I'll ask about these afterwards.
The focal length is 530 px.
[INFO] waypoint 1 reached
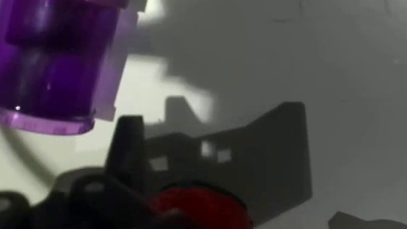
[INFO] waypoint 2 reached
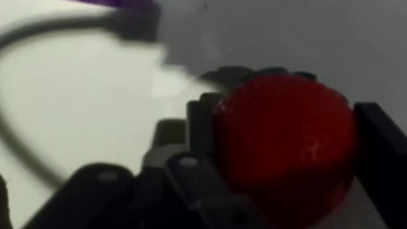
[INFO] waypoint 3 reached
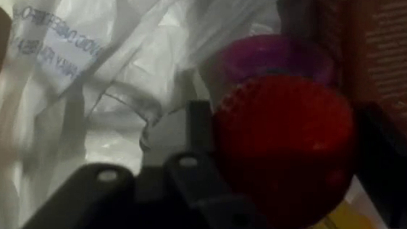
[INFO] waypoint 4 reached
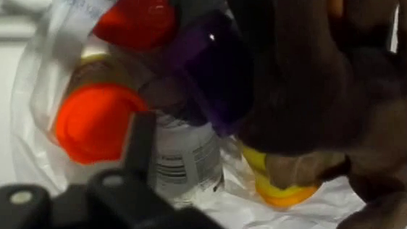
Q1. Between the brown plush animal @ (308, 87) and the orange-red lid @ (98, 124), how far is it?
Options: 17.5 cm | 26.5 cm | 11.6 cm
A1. 11.6 cm

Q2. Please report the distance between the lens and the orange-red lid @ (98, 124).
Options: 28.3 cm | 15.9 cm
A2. 28.3 cm

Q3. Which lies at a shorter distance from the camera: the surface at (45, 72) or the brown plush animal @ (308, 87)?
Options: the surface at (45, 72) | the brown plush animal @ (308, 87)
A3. the brown plush animal @ (308, 87)

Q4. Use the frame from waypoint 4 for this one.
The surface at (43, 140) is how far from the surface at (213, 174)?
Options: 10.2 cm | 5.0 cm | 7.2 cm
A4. 10.2 cm

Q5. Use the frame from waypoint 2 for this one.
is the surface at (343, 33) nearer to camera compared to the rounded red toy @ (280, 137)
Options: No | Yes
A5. No

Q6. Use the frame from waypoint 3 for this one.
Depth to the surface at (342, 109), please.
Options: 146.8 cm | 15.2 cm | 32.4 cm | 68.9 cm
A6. 15.2 cm

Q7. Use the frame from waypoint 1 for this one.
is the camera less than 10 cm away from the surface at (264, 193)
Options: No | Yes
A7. No

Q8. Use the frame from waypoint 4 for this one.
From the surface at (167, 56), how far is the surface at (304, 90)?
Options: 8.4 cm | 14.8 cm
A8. 8.4 cm

